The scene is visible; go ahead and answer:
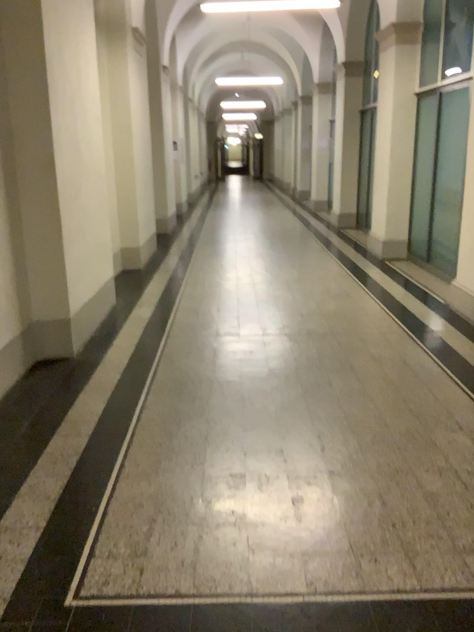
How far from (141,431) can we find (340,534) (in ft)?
4.38

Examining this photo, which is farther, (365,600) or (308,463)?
(308,463)

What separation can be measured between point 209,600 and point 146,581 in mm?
251

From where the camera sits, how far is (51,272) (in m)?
4.28

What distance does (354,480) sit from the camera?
275cm

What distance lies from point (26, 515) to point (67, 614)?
636mm

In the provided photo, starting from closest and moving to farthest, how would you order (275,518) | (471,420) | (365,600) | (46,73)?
(365,600) → (275,518) → (471,420) → (46,73)

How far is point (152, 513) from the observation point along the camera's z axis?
2.52 m

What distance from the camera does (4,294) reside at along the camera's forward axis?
370 cm

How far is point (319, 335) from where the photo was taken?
4.82m

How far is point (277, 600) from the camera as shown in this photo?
6.62 feet

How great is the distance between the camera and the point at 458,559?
87.1 inches

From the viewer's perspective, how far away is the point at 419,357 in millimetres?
4307

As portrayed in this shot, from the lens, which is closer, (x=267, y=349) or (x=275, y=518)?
(x=275, y=518)

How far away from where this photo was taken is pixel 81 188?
15.5 ft

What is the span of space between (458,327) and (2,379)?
354 centimetres

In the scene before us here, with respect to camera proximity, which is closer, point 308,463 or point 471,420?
point 308,463

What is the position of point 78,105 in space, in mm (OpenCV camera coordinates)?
(-1257, -1668, 4618)

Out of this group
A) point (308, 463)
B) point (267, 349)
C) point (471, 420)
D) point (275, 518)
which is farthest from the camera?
point (267, 349)

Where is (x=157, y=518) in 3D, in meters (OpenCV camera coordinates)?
(-0.33, 0.86, 2.48)

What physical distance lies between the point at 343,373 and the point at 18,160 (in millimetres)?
2632

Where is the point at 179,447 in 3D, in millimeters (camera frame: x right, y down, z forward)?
(-301, 692, 3082)

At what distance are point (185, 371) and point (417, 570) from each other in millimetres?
2300
